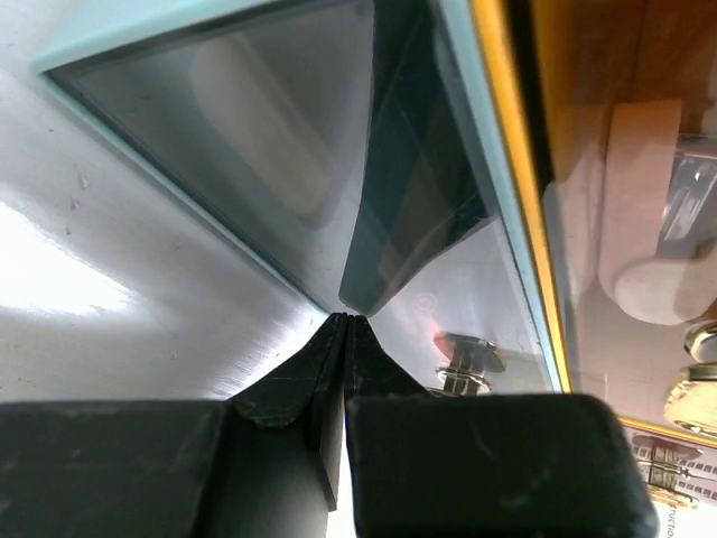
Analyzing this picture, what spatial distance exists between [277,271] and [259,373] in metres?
0.03

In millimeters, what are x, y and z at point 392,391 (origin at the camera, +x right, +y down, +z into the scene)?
(6, 22, 81)

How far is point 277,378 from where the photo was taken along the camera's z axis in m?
0.09

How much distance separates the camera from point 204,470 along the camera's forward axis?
36 mm

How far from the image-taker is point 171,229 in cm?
10.8

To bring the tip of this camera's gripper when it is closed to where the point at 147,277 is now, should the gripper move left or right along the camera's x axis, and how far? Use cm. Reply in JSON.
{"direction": "left", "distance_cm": 4.6}

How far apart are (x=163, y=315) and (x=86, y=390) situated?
0.076 ft

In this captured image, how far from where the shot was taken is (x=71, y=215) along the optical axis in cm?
8.9

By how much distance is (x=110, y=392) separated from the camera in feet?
0.33

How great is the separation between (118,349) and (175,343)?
1.5 cm

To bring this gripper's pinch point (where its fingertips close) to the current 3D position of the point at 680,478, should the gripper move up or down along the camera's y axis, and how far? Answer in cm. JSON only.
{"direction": "down", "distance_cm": 7.2}

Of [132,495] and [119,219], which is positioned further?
[119,219]

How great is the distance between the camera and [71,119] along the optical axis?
87 mm

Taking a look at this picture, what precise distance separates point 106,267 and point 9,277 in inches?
0.70

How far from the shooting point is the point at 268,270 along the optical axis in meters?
0.14

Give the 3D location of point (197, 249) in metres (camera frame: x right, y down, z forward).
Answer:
(-0.043, -0.007, 0.115)

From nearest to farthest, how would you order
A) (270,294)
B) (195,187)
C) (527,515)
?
1. (527,515)
2. (195,187)
3. (270,294)

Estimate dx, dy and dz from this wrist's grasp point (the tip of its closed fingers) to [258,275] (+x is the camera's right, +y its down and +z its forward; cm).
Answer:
(-2.6, -1.6, -1.5)

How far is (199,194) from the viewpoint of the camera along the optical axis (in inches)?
4.44

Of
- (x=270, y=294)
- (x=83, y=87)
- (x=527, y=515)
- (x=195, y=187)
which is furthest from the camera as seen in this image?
(x=270, y=294)

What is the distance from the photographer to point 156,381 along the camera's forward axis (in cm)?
11.0

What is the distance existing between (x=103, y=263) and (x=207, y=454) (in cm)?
7.6

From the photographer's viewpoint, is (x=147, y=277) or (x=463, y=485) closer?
(x=463, y=485)

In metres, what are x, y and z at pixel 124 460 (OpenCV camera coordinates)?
(-0.017, 0.013, 0.031)

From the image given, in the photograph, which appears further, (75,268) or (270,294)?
(270,294)

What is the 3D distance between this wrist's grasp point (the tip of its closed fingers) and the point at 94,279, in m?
0.08

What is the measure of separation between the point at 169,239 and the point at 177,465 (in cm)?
8.7
